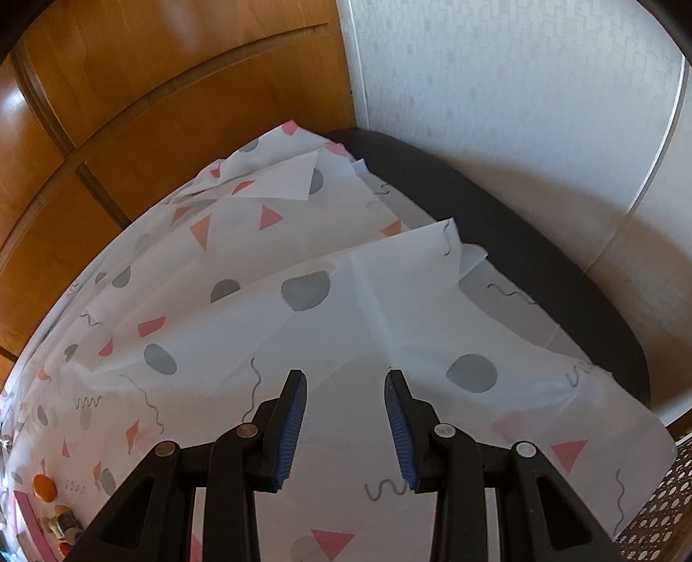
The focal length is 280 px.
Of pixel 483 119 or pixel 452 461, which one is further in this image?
pixel 483 119

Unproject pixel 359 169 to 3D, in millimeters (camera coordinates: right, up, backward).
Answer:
(15, 122, -290)

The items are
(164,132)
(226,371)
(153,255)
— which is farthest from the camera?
(164,132)

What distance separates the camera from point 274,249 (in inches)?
9.70

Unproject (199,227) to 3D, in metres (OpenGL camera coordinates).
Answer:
(-0.145, 0.055, -0.248)

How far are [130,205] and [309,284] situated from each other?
311 millimetres

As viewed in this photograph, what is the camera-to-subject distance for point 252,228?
255 millimetres

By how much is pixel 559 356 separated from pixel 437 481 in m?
0.15

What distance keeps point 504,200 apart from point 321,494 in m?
0.33

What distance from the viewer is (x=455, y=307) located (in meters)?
0.19

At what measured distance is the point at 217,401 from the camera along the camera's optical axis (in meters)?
0.18

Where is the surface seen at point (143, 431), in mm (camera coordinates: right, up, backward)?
(-178, -126, -168)

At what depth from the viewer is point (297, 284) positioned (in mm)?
163

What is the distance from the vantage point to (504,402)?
141mm

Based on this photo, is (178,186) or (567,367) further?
(178,186)

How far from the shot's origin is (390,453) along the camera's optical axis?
14.7cm

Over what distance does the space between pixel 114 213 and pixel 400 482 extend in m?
0.43

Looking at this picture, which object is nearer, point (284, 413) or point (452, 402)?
point (284, 413)

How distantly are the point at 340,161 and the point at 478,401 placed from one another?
25.6 cm

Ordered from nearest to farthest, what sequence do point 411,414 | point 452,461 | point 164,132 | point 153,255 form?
point 452,461 → point 411,414 → point 153,255 → point 164,132

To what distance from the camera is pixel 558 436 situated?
4.93 inches

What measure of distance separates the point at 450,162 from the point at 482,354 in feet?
0.88

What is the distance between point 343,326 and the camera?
6.61 inches
